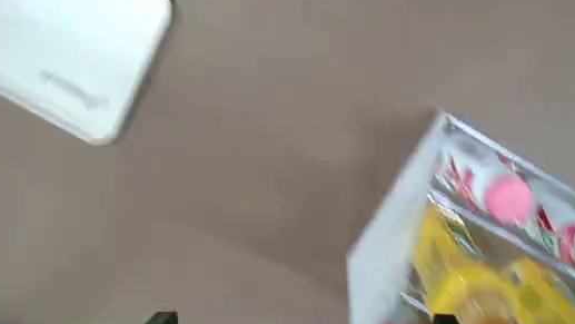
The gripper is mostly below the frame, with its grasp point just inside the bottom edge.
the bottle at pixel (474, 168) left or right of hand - right
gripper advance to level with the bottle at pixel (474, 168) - 28 centimeters
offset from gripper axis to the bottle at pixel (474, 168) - 15 centimeters to the right / 3 centimeters up
